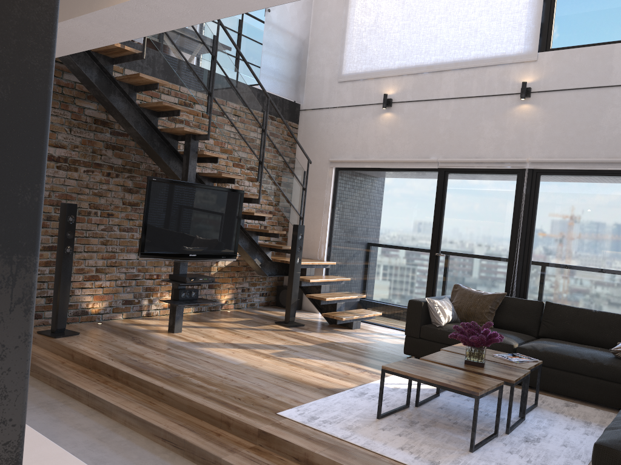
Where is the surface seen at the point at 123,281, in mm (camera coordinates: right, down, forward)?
(-2020, 444, 5807)

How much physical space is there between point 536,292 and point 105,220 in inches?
182

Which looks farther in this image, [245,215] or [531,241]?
[245,215]

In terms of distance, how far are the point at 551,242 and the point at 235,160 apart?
3875 mm

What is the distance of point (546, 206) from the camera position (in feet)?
18.9

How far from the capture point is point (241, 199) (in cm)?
573

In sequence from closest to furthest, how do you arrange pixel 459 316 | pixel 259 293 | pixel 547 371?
pixel 547 371 → pixel 459 316 → pixel 259 293

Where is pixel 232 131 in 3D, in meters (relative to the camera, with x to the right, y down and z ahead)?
(-0.80, -1.13, 5.54)

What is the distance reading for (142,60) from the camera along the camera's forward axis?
18.8ft

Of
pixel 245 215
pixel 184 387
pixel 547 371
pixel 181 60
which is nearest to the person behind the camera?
pixel 184 387

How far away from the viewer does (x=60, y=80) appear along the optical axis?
200 inches

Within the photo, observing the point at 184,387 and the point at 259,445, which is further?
the point at 184,387

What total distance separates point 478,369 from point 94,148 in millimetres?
4163

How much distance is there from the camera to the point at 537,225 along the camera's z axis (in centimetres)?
582

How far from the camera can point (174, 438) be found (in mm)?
3181

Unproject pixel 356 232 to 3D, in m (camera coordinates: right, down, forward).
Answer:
(0.62, -0.12, 7.23)

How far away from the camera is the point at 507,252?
19.7ft

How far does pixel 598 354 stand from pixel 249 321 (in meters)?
3.69

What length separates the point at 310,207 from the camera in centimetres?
765

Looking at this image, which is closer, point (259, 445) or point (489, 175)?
point (259, 445)

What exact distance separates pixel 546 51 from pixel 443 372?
161 inches

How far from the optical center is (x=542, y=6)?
18.9ft

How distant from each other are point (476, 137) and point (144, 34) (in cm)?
421
